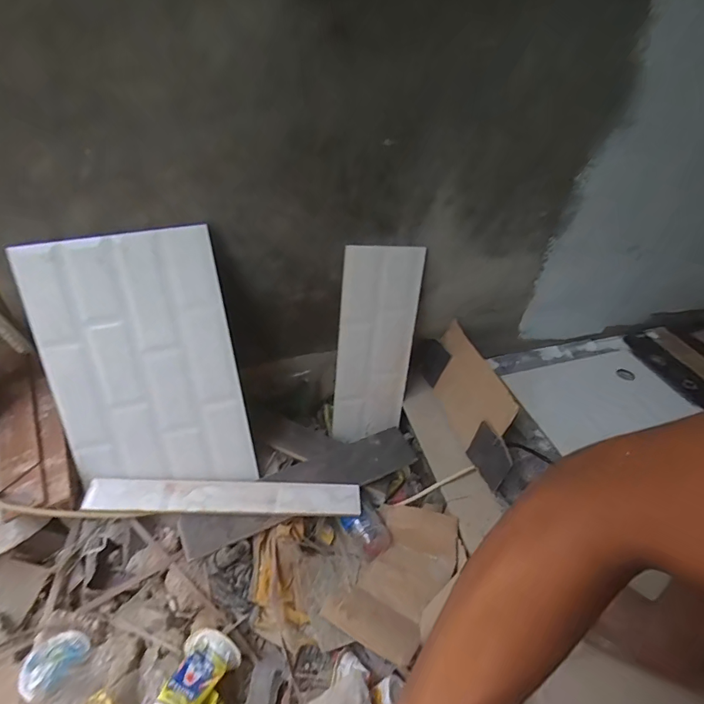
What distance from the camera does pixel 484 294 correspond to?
0.77 m

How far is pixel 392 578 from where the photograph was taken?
1.965ft

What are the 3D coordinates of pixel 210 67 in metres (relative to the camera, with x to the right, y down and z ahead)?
(-0.158, -0.317, 0.462)

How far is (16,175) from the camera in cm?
47.7

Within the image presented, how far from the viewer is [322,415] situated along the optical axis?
860mm

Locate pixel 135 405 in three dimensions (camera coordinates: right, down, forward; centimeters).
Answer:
(-31.3, 7.8, 59.9)

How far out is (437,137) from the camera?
56.6cm

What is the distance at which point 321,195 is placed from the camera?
0.58m

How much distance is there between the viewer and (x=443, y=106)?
538 millimetres

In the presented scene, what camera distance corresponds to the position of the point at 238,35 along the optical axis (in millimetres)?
445

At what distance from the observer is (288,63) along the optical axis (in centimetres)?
46.9

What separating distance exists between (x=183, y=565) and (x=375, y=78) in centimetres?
68.6

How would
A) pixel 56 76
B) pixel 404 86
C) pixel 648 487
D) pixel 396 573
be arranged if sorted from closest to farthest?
pixel 648 487
pixel 56 76
pixel 404 86
pixel 396 573

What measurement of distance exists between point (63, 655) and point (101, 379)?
340mm

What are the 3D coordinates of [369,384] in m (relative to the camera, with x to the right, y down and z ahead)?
(0.033, 0.061, 0.781)

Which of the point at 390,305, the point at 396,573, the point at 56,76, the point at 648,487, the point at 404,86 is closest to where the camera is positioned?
the point at 648,487

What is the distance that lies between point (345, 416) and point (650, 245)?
70.1 cm

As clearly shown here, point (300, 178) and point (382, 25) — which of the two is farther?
point (300, 178)

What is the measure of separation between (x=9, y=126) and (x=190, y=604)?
0.62 m

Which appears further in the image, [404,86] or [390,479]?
[390,479]

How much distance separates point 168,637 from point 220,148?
636 millimetres

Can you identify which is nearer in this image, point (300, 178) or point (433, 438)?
point (300, 178)

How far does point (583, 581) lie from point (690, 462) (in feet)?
0.29
